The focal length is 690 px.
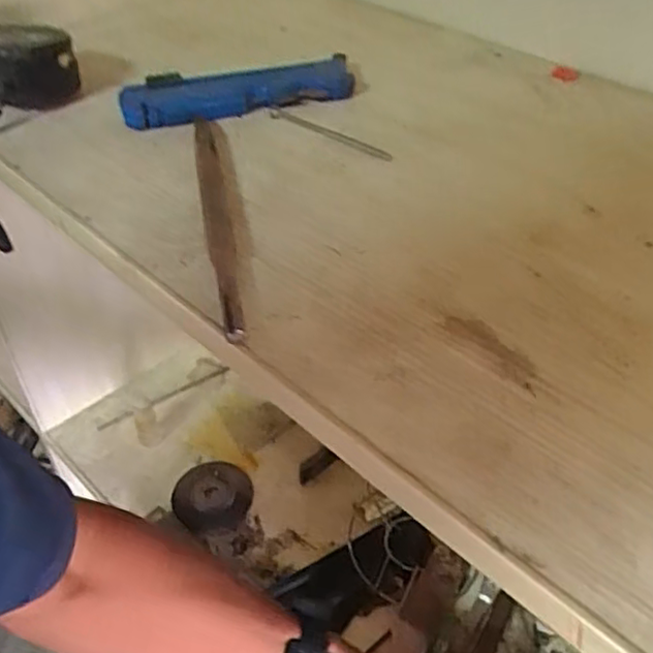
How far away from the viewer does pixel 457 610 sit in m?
0.681

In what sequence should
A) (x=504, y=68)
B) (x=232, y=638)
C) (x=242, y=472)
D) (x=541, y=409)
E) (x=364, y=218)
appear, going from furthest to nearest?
(x=242, y=472)
(x=504, y=68)
(x=232, y=638)
(x=364, y=218)
(x=541, y=409)

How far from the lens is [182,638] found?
0.452m

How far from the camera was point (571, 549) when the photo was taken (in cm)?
24.5

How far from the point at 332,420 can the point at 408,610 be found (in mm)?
455

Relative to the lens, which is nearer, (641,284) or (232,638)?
(641,284)

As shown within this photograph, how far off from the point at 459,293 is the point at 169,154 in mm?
216

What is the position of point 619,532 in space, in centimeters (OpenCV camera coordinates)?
(10.6, 7.5, 24.9)

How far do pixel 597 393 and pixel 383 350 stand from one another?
9.5 centimetres

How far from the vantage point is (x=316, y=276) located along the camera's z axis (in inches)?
14.19

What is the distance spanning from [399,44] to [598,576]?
0.551m

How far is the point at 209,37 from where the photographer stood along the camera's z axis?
638mm

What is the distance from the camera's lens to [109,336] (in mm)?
892

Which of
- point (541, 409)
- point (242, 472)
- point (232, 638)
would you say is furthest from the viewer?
point (242, 472)

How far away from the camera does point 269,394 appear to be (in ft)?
1.021

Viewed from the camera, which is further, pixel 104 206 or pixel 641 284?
pixel 104 206

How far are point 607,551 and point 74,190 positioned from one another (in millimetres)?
345

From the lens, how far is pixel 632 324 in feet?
1.101

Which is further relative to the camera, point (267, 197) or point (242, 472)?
point (242, 472)

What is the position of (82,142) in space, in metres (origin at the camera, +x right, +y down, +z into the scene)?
(-0.163, -0.123, 0.461)

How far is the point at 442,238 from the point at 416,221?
0.074ft

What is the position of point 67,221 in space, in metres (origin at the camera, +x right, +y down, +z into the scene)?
(-0.153, -0.062, 0.407)

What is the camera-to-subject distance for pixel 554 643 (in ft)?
2.174
